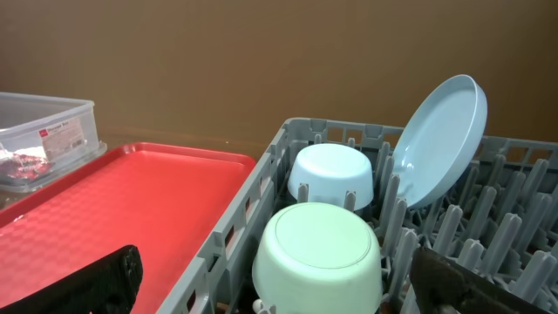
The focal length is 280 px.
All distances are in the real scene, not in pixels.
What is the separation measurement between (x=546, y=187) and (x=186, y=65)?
69.7cm

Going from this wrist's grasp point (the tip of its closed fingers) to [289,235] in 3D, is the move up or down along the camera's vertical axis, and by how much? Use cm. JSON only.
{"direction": "down", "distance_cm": 2.9}

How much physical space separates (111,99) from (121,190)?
357 mm

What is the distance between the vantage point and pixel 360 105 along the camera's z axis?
57.6 centimetres

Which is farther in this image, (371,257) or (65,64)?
(65,64)

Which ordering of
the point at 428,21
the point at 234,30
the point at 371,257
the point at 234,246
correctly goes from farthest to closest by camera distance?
the point at 234,30 → the point at 428,21 → the point at 234,246 → the point at 371,257

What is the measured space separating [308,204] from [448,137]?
22.7cm

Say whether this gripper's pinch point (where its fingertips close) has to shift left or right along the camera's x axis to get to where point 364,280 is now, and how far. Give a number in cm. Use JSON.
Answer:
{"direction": "right", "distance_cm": 6.5}

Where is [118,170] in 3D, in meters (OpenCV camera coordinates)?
(-0.289, 0.026, 0.514)

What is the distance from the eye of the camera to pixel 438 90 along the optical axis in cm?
40.3

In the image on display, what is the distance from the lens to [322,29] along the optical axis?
0.536 m

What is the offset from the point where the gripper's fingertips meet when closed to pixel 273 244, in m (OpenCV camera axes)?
(-0.002, 0.034, 0.125)

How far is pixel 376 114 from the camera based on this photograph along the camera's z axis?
57.6cm

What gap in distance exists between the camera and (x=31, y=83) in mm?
743

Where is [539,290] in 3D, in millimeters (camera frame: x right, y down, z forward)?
(228, 116, 244)

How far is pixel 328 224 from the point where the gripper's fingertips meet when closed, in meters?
0.153

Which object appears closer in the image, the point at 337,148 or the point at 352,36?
the point at 337,148

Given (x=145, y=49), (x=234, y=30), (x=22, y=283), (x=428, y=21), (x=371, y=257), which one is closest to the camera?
(x=371, y=257)

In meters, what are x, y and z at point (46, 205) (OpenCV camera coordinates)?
(-0.343, 0.073, 0.418)

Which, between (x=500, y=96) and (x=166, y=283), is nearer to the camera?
(x=166, y=283)

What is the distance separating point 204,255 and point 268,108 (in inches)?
17.65

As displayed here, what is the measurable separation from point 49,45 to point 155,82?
0.290 meters

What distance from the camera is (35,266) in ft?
1.038

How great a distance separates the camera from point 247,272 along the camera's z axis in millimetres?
300

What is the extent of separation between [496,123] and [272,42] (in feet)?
1.504

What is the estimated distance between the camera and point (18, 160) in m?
0.442

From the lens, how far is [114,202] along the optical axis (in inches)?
16.78
